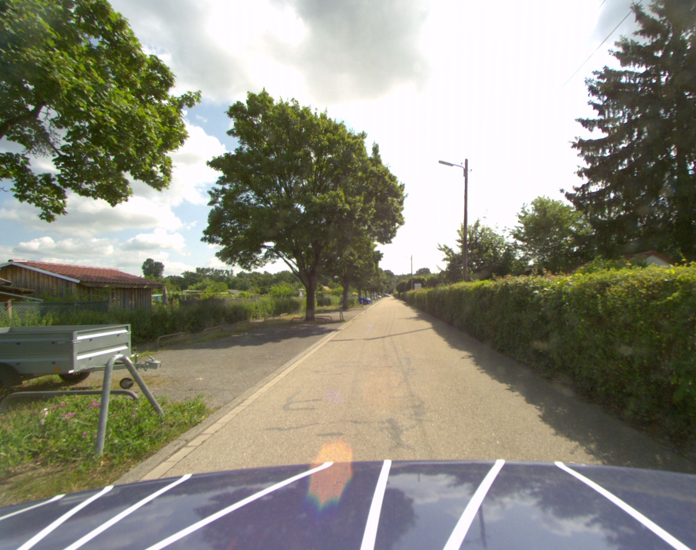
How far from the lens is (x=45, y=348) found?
5.47m

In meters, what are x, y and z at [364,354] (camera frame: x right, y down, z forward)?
(0.49, 2.14, 8.85)

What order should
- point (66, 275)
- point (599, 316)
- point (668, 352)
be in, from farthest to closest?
point (66, 275)
point (599, 316)
point (668, 352)

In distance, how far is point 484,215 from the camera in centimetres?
2081

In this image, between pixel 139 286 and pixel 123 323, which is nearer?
pixel 123 323

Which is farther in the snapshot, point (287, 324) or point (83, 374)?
point (287, 324)

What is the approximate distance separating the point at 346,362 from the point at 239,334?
820 cm

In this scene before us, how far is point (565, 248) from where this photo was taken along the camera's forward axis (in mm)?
17994

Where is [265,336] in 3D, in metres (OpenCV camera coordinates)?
(-3.20, 2.51, 13.90)

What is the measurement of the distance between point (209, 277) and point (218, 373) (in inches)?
2163

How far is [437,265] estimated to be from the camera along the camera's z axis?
21.3m

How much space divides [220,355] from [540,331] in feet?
27.6

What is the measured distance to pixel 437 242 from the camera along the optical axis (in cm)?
2189

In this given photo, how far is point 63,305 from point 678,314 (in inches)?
628

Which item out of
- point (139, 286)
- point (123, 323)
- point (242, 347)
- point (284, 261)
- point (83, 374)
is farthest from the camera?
point (284, 261)

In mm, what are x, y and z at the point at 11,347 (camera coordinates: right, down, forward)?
(-4840, 1075, 5484)

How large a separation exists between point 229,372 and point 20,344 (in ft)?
10.7

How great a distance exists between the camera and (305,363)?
323 inches

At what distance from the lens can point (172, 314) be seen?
14988 millimetres

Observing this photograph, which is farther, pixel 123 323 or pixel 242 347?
pixel 123 323

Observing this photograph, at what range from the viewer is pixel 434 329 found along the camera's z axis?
13451 millimetres

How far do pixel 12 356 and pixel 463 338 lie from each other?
10.1m

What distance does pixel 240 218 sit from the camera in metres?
15.4
